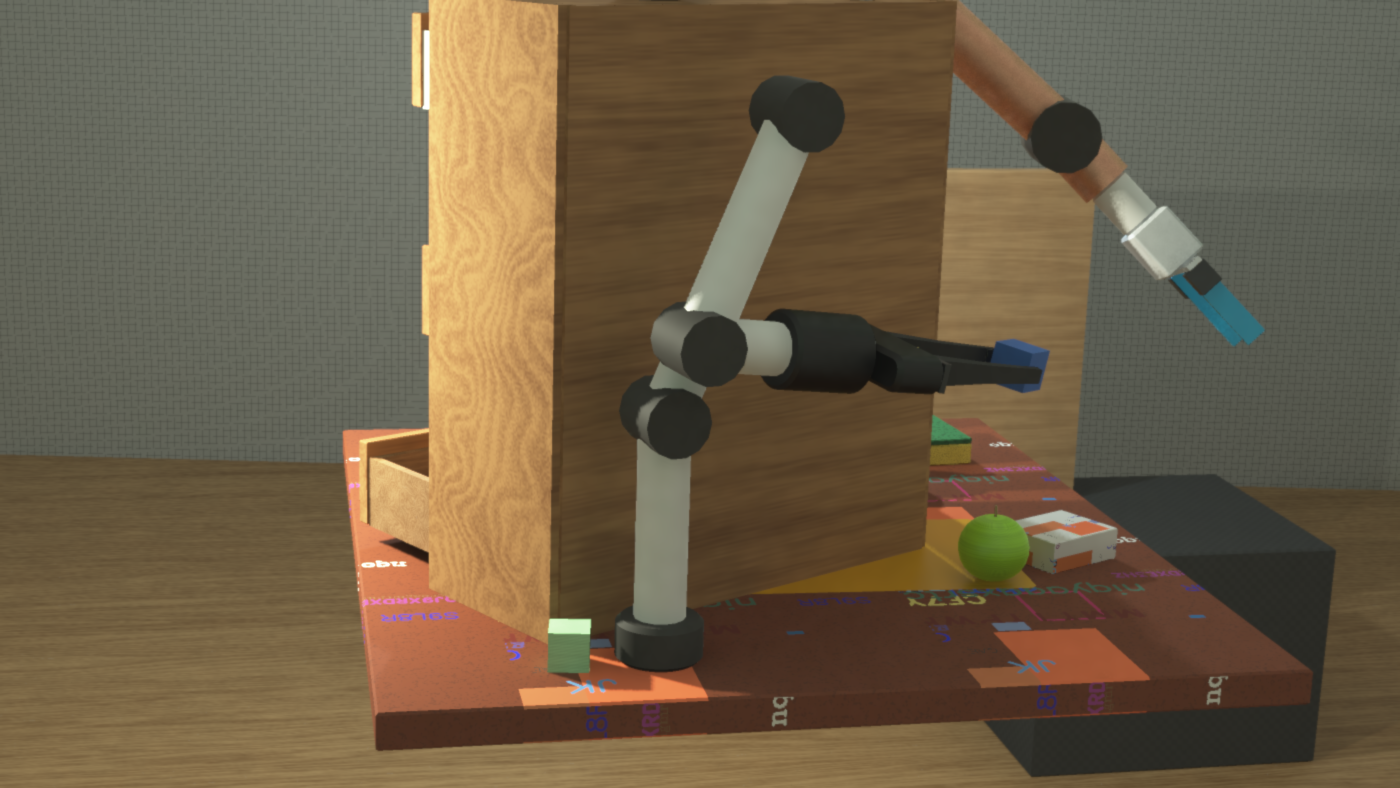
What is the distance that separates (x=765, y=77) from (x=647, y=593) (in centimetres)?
42.6

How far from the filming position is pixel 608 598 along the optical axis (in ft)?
5.394

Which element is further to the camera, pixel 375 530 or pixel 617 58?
pixel 375 530

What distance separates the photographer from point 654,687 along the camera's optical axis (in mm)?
1536

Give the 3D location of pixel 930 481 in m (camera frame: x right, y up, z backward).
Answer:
(0.239, -0.091, -2.115)

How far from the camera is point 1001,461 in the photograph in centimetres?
220.1

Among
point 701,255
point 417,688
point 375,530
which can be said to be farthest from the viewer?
point 375,530

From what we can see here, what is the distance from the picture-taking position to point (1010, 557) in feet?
5.826

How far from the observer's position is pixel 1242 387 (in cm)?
543.6

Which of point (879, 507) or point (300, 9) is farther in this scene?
point (300, 9)

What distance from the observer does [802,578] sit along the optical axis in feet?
5.876

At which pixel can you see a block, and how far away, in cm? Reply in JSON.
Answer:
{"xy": [569, 645], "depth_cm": 155.5}

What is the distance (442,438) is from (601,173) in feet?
0.932

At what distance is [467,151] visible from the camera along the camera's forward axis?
1.612 metres

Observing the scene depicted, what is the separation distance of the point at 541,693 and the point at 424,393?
12.942ft

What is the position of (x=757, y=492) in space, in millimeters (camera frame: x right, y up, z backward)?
(49, -84, -1733)

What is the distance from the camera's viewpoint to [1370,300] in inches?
212.03

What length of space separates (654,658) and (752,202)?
0.356 meters
